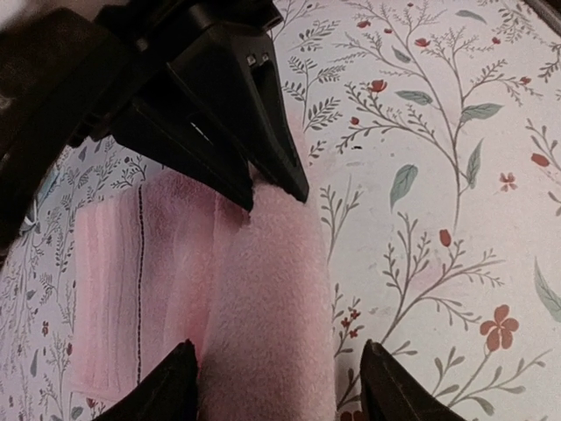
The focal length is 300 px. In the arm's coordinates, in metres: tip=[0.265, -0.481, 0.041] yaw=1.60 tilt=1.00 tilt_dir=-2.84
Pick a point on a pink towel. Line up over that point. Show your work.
Pink towel: pixel (176, 265)
Where the gripper would land: (279, 357)
Gap right in the image: about -0.076 m
Gap up in the image: about 0.050 m
Image right, in the arm's axes = (cos(yaw), sin(yaw)) = (cos(1.60), sin(1.60)) = (-0.029, 1.000)
Image up, in the arm's axes = (-sin(yaw), cos(yaw)) = (-1.000, -0.029)
Move = gap right * image right + gap up * image up = -0.076 * (-0.029, 1.000) + 0.050 * (-1.000, -0.029) = (-0.048, -0.077) m
Goal = tip + move = (0.265, -0.481) + (-0.048, -0.077) = (0.217, -0.558) m
Distance to move = sqrt((-0.048)^2 + (-0.077)^2) = 0.091 m
Already lined up (within 0.02 m)? 0.091 >= 0.02, so no
